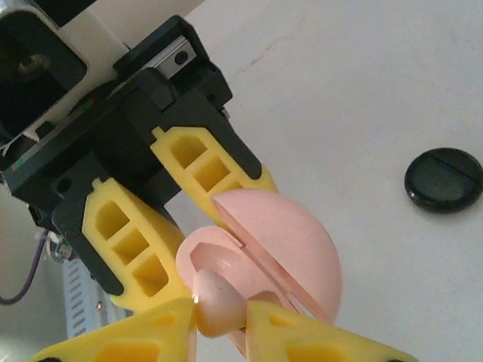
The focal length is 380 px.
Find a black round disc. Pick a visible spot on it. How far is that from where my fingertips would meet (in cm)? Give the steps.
Where the fingertips would meet: at (223, 317), depth ≈ 9.4 cm
Black round disc: at (444, 181), depth ≈ 26.3 cm
Forward = object depth - fingertip depth = 26.3 - 9.4 = 16.9 cm
Right of the fingertips ≈ 15.5 cm
Down from the fingertips ≈ -3.3 cm
Total distance = √(forward² + right² + down²) = √(16.9² + 15.5² + (-3.3)²) = 23.2 cm
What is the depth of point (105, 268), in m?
0.127
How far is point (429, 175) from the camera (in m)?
0.270
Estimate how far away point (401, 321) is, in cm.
25.4
